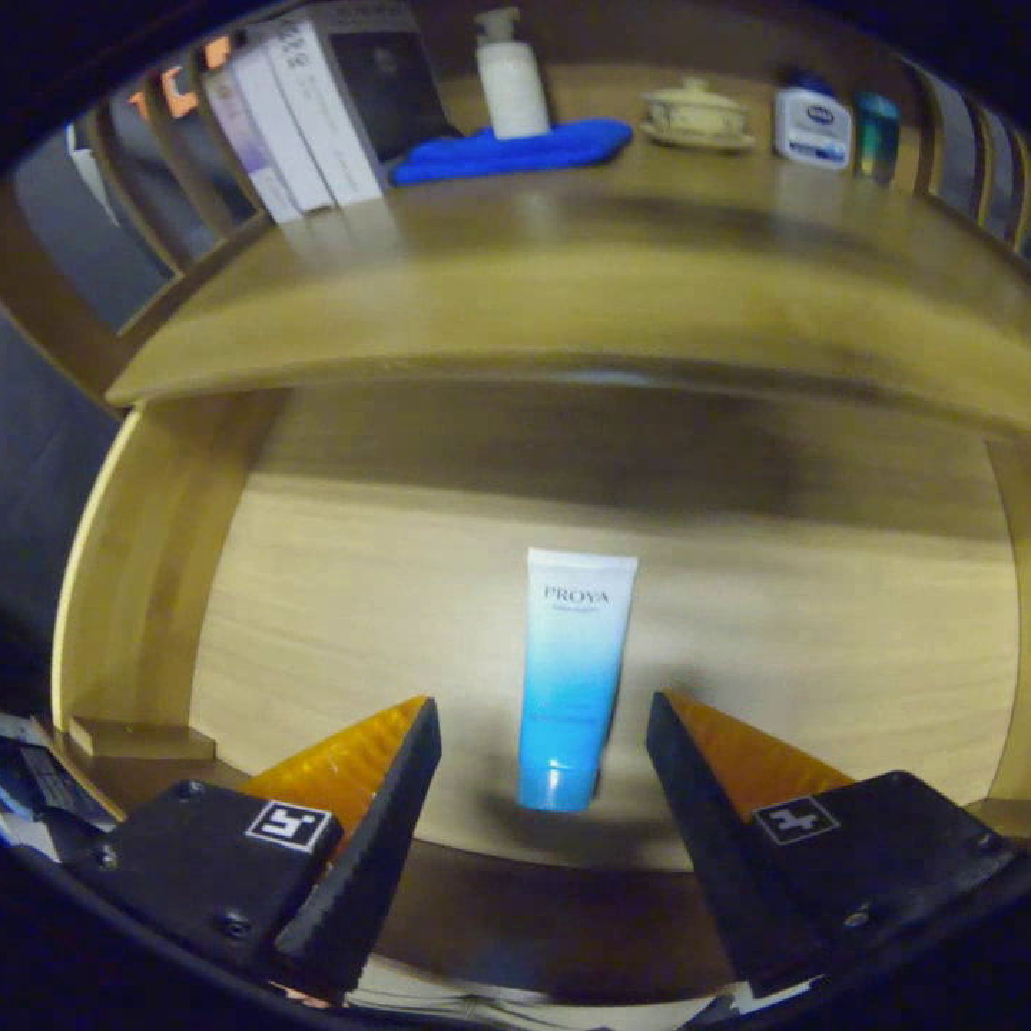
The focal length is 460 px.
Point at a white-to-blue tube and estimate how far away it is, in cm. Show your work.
Position in the image: (570, 673)
Endpoints: (524, 679), (619, 686)
Apparent size = √((619 − 524)² + (686 − 679)²) = 95 px
Actual size ≈ 3.9 cm
Distance = focal length × actual size / apparent size = 460 × 3.9 / 95 = 18.9 cm
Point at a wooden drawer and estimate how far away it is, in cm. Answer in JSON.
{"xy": [162, 573], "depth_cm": 19.1}
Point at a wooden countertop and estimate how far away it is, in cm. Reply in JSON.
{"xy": [620, 272], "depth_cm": 11.9}
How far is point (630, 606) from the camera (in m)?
0.199
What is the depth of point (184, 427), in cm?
19.3
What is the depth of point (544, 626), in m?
0.192
